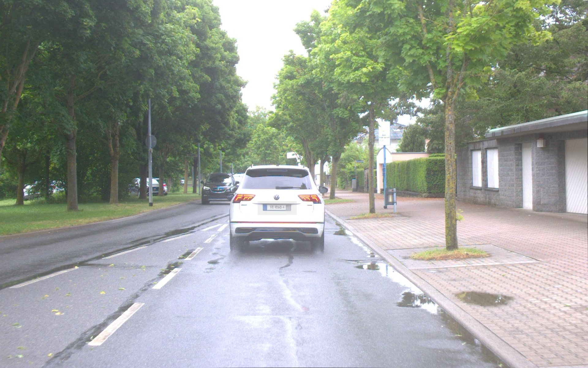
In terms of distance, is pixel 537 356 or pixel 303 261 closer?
pixel 537 356

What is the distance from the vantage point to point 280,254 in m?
19.2

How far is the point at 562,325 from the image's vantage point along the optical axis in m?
10.1

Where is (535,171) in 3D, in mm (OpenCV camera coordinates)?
(7595, -283, 32734)

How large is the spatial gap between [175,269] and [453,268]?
14.0ft

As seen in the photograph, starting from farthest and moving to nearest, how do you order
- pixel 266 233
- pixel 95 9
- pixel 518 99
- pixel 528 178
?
pixel 518 99 > pixel 528 178 > pixel 95 9 > pixel 266 233

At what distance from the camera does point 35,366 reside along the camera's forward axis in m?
8.08

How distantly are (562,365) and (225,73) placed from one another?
50.4 m

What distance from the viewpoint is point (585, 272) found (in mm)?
14464

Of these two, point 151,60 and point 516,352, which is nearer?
point 516,352

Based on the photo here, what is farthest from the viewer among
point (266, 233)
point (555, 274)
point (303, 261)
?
point (266, 233)

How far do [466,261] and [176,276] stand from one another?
480 cm

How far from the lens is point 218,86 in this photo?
58324 millimetres

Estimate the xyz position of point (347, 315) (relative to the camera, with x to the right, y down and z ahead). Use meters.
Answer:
(0.59, 1.42, 11.15)

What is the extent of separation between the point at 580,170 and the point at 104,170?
35.5 metres

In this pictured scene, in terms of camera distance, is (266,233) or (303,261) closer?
(303,261)

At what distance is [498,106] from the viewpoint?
39998mm

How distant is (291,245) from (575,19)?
24.2 meters

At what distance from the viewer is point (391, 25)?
19128mm

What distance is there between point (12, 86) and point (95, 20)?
11.1ft

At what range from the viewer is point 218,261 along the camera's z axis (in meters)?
16.7

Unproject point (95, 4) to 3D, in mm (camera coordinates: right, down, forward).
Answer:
(-5063, -4504, 27072)

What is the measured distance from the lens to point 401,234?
2491cm
